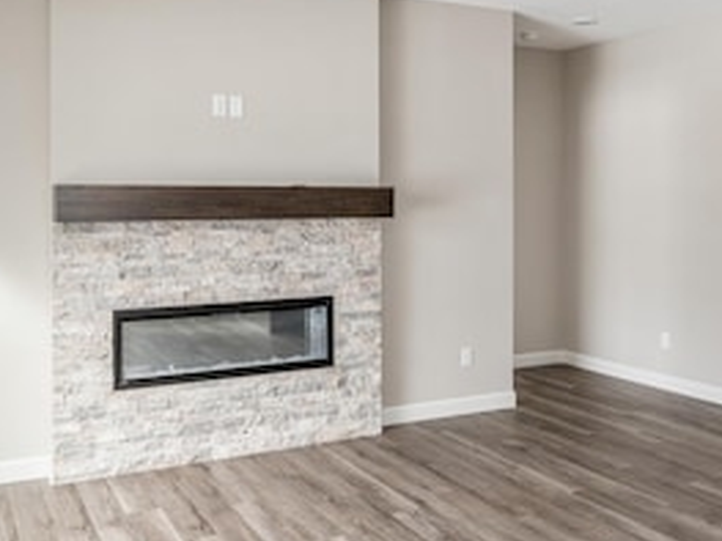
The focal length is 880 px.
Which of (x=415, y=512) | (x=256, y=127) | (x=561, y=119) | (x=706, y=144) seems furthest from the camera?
(x=561, y=119)

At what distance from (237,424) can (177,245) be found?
1.04 metres

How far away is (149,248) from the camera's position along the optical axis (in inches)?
183

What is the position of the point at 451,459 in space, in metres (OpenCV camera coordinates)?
(0.50, 1.01, 4.82)

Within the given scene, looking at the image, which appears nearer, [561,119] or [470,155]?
[470,155]

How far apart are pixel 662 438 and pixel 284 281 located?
239 cm

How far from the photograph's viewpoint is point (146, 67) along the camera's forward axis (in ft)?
15.2

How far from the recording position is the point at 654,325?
6.47 meters

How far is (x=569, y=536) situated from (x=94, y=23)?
3.36 m

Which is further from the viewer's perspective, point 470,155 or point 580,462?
point 470,155

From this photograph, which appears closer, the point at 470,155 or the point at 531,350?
the point at 470,155

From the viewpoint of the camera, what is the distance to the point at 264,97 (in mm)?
4943

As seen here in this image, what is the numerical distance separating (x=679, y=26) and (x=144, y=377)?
171 inches

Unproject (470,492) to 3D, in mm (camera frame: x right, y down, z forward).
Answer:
(534, 1052, 4291)

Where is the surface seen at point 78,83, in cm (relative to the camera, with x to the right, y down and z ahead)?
(-143, -96, 450)

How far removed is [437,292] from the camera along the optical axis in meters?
5.68

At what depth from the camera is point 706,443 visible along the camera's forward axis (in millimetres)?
5023

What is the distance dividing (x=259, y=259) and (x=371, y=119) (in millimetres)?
1091

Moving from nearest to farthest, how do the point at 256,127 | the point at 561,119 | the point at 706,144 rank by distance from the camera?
the point at 256,127 < the point at 706,144 < the point at 561,119

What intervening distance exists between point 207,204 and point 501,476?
206 cm

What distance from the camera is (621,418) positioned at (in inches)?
220

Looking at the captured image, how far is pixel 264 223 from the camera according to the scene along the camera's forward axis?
4.96m

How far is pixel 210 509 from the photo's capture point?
4.15 metres
